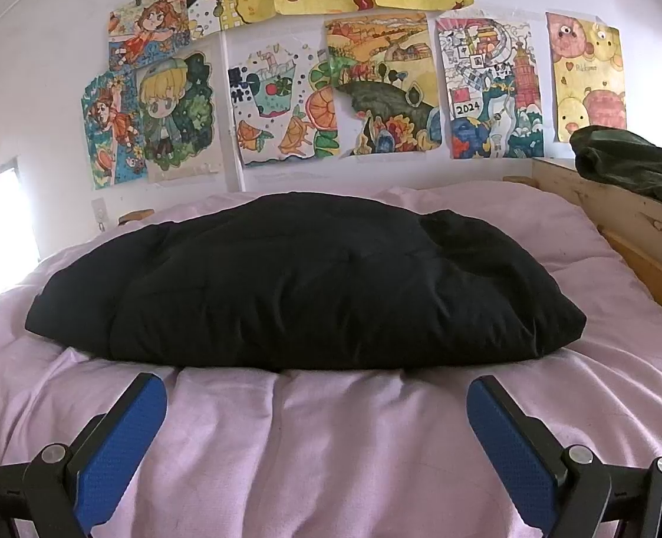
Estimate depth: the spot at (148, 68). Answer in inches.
32.2 in.
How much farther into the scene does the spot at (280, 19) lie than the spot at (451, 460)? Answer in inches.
22.6 in.
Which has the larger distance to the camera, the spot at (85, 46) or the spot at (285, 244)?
The spot at (85, 46).
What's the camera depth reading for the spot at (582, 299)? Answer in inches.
12.8 in.
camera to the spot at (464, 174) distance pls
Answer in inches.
34.1 in.
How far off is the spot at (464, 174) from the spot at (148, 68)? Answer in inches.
36.3 in.
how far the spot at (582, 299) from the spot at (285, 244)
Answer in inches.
12.6 in.
